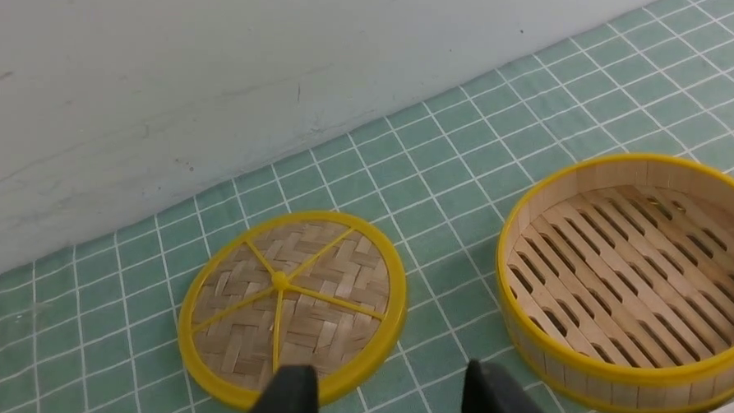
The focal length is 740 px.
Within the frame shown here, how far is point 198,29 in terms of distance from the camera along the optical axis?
2.307ft

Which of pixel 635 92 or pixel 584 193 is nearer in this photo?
pixel 584 193

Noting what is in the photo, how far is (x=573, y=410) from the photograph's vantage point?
0.592 m

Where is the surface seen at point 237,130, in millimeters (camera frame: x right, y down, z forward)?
(-142, -83, 811)

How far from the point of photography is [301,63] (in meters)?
0.779

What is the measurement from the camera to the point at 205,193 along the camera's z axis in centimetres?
87.2

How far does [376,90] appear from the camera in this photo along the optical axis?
84.9 cm

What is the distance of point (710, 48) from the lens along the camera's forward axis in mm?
855

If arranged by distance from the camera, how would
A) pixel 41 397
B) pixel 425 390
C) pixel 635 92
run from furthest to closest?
pixel 635 92, pixel 41 397, pixel 425 390

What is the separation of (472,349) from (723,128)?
359 millimetres

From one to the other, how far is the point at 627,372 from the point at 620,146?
12.81 inches

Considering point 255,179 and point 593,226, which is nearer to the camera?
point 593,226

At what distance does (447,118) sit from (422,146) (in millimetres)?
50

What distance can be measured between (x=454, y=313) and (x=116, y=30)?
400mm

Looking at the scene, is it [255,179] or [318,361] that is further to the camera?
[255,179]

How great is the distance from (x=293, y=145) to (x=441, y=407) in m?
0.368

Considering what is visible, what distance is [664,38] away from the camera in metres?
0.887

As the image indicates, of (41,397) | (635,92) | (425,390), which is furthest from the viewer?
(635,92)

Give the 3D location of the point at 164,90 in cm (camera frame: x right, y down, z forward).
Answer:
(-20.0, -11.5, 73.7)

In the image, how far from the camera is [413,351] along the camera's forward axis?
26.17 inches

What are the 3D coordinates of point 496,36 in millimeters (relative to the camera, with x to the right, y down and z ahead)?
(149, -196, 865)

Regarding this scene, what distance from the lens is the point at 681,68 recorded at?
2.771ft

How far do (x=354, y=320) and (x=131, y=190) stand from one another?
0.316 meters
